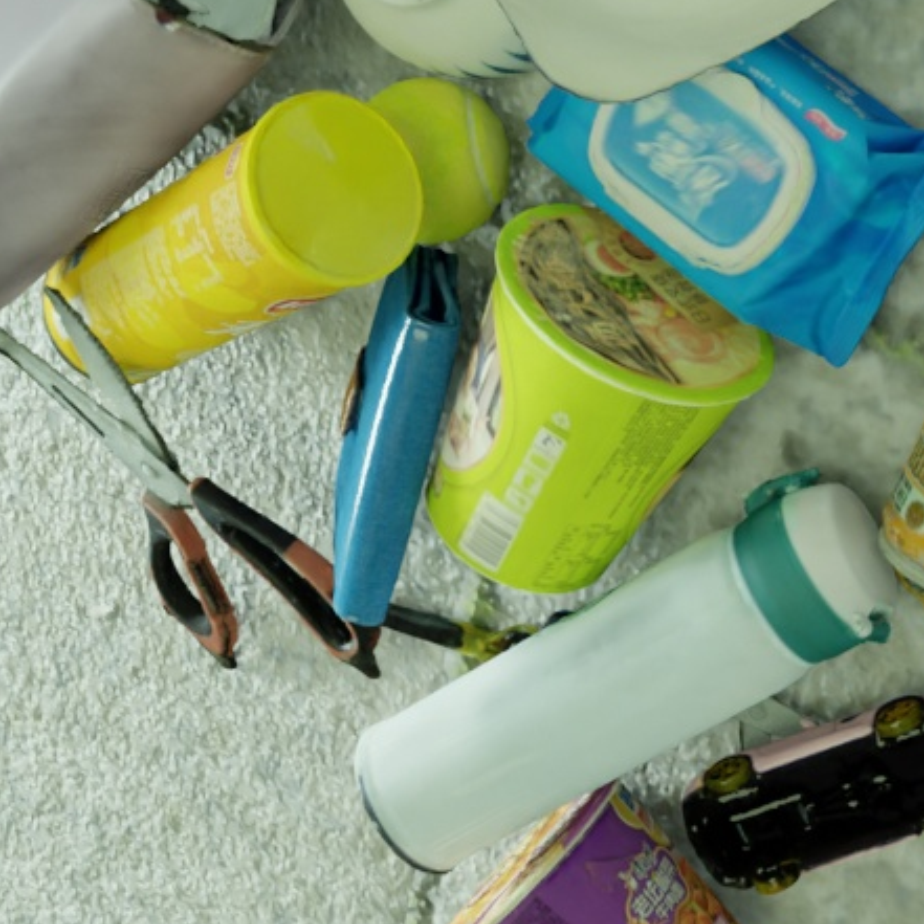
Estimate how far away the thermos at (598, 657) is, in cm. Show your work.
Edges: (367, 813), (876, 541)
True size across the view: about 22.3 cm
Apparent size = sqrt((876 - 367)^2 + (813 - 541)^2) = 577 px
Focal length: about 1920 px
Distance = focal length * true size / apparent size = 1920 * 22.3 / 577 = 74.2 cm
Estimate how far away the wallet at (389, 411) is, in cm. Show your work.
Edges: (437, 247), (341, 616)
True size across the view: about 15.5 cm
Apparent size = sqrt((437 - 341)^2 + (616 - 247)^2) = 381 px
Distance = focal length * true size / apparent size = 1920 * 15.5 / 381 = 78.1 cm
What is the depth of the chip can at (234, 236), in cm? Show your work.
Edges: (108, 352), (403, 140)
True size across the view: about 14.4 cm
Apparent size = sqrt((403 - 108)^2 + (352 - 140)^2) = 363 px
Distance = focal length * true size / apparent size = 1920 * 14.4 / 363 = 76.2 cm
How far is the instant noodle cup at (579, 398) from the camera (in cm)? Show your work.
Edges: (665, 261), (449, 550)
True size across the view: about 13.8 cm
Apparent size = sqrt((665 - 449)^2 + (550 - 261)^2) = 361 px
Distance = focal length * true size / apparent size = 1920 * 13.8 / 361 = 73.4 cm
